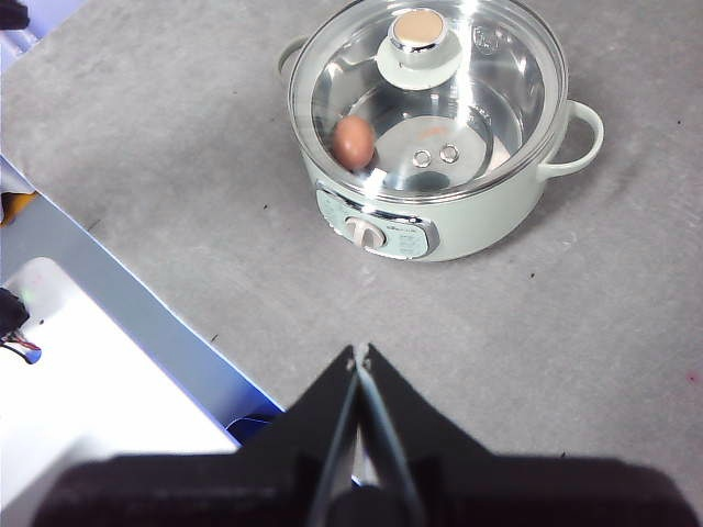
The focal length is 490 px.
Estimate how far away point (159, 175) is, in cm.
60.2
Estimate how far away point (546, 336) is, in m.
0.465
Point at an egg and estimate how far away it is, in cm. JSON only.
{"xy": [353, 139], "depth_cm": 47.6}
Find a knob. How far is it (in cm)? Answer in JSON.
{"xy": [367, 236], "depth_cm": 43.7}
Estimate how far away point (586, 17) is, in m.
0.606
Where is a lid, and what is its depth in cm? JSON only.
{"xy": [425, 101], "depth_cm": 53.7}
